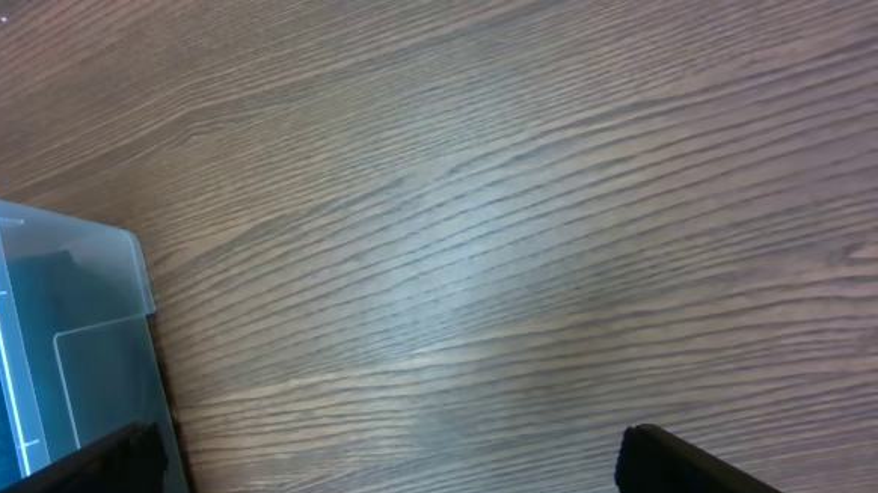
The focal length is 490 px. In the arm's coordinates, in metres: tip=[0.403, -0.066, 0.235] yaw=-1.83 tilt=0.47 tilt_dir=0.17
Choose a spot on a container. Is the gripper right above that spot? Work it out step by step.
Container: pixel (68, 332)
Spot straight below the gripper: (466, 319)
Offset right in the image ≈ -0.239 m
Offset up in the image ≈ -0.008 m
Image right, in the arm's axes = (cos(yaw), sin(yaw)) = (cos(-1.83), sin(-1.83)) = (-0.256, -0.967)
Image up, in the arm's axes = (-sin(yaw), cos(yaw)) = (0.967, -0.256)
Move = offset right · image right + offset up · image up = -0.239 · (-0.256, -0.967) + (-0.008) · (0.967, -0.256) = (0.053, 0.233) m
New position = tip + move = (0.403, -0.066) + (0.053, 0.233) = (0.456, 0.167) m
Length of the move = √(0.053² + 0.233²) = 0.239 m
Lined up (within 0.02 m)? 0.239 ≥ 0.02, so no
